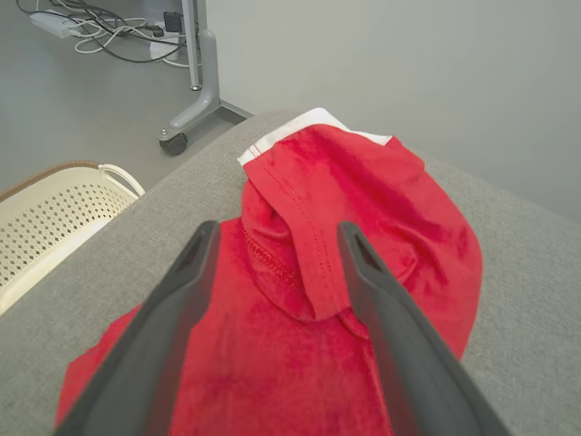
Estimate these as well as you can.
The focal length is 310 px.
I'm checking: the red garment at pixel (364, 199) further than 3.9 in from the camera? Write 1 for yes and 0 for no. 1
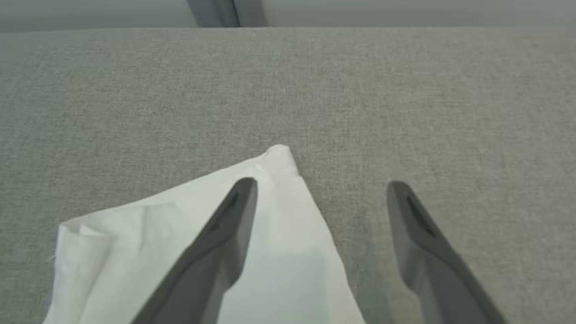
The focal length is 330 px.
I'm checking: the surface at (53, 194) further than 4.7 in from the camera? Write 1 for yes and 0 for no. 1
